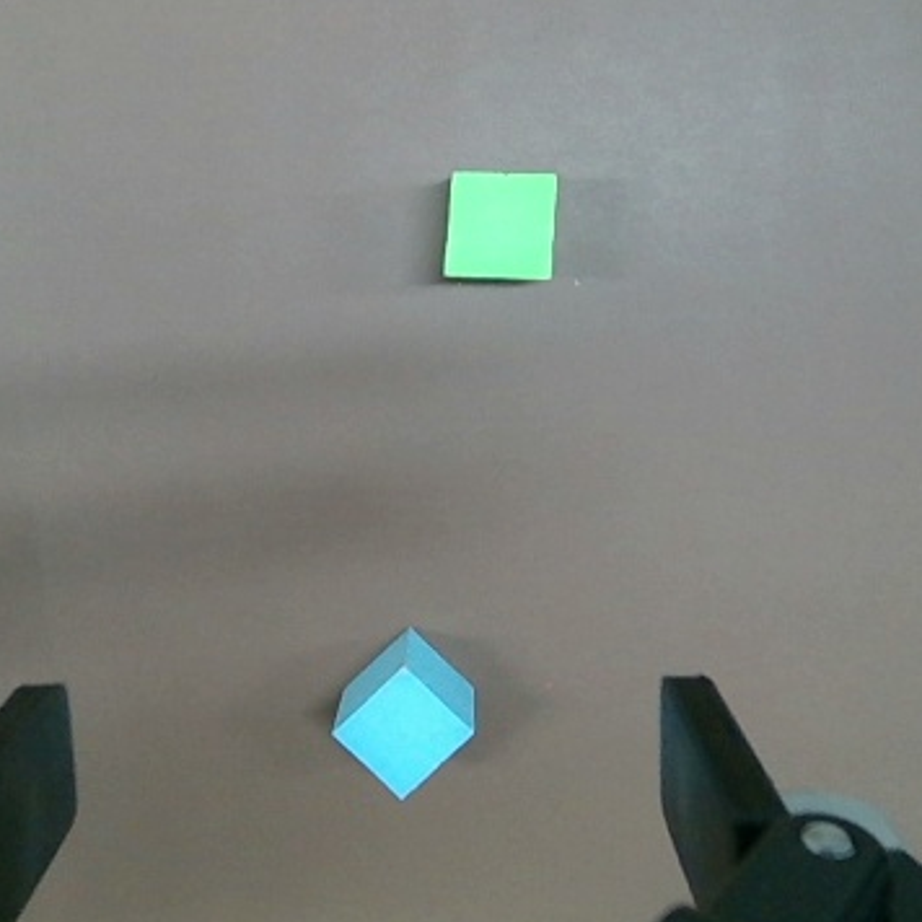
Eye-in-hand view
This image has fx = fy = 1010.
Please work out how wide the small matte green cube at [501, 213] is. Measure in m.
Roughly 0.057 m.
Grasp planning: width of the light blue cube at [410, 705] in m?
About 0.075 m, judging by the image.
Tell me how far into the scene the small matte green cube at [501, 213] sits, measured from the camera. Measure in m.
Roughly 0.554 m.
